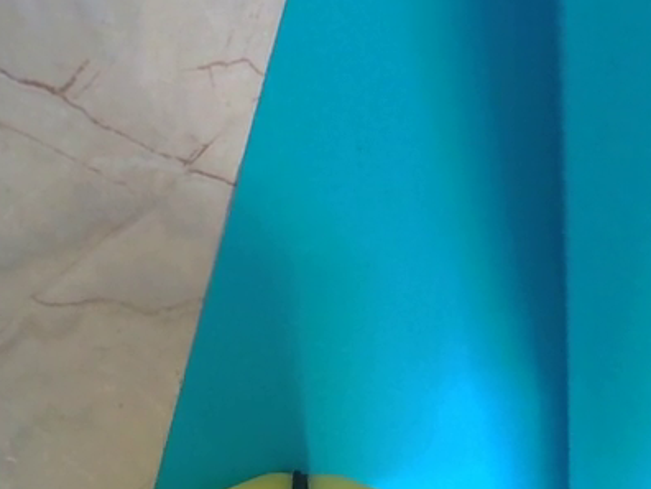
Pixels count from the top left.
<question>is the paper at pixel (469, 198) further away than 16 centimetres from cam</question>
<answer>No</answer>
<question>What's the camera's distance to pixel (336, 354)? Answer in cm. Reply in plain English.</question>
<answer>The scene depth at pixel (336, 354) is 8.6 centimetres.</answer>
<question>Please give distance of pixel (298, 216) from the paper at pixel (469, 198). Answer in cm. Reply in plain English.</question>
<answer>As the crow flies, pixel (298, 216) to the paper at pixel (469, 198) is 2.4 centimetres.</answer>
<question>Along the viewing direction, how far away is pixel (10, 234)? Answer in cm. Reply in plain English.</question>
<answer>In this image, the depth of pixel (10, 234) is roughly 6.4 centimetres.</answer>
<question>Which one is farther, camera-wise: pixel (510, 333) or pixel (41, 116)? Reply in plain English.</question>
<answer>As for pixel (510, 333) and pixel (41, 116), the farther away is pixel (510, 333).</answer>
<question>I'd like the distance from the camera to pixel (58, 400). Answer in cm. Reply in plain English.</question>
<answer>The distance between the camera and pixel (58, 400) comes out to 7.2 centimetres.</answer>
<question>is pixel (298, 216) further away than 13 centimetres from cam</question>
<answer>No</answer>
<question>I want to know how far pixel (576, 35) is from the camera. Answer in cm. Reply in plain English.</question>
<answer>The z-distance from the camera to pixel (576, 35) is 8.6 centimetres.</answer>
